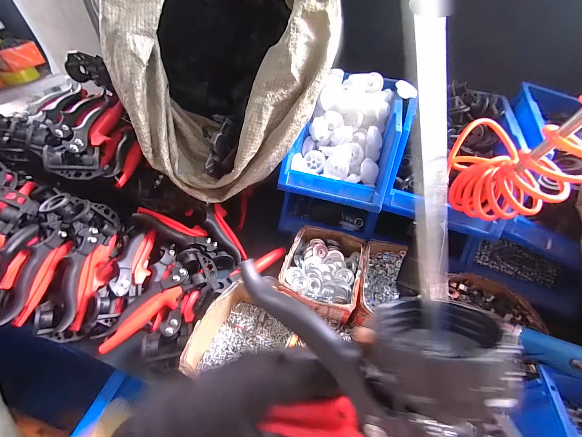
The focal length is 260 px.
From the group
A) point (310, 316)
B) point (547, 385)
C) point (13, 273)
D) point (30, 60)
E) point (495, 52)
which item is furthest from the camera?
point (30, 60)

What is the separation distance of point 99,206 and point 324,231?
1.383 ft

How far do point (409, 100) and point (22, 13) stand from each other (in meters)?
1.528

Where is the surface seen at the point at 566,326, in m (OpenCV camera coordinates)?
(0.514, 0.202, 0.480)

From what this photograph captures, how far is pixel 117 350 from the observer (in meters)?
0.419

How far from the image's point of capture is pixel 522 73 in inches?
24.28

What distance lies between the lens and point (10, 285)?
381 millimetres

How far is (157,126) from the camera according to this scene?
1.484 feet

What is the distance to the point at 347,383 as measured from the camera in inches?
6.77

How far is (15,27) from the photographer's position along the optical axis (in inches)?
44.23

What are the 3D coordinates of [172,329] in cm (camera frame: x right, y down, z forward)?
(-19.5, 18.3, 42.3)

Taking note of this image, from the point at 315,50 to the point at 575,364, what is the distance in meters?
0.524

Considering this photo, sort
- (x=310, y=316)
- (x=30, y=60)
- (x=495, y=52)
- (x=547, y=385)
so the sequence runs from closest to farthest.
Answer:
(x=310, y=316) → (x=547, y=385) → (x=495, y=52) → (x=30, y=60)

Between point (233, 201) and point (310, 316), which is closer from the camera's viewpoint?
point (310, 316)

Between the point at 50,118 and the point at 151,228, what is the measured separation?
28.6 cm

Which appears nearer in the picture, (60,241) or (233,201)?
(60,241)

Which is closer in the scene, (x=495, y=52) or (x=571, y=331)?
(x=571, y=331)

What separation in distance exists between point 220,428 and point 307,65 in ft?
1.402

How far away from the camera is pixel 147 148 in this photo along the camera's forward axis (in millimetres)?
450

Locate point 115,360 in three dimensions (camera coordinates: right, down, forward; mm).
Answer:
(-284, 230, 415)

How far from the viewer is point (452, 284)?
48.2cm

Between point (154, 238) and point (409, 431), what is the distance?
0.506 metres

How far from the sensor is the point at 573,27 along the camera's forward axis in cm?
53.6
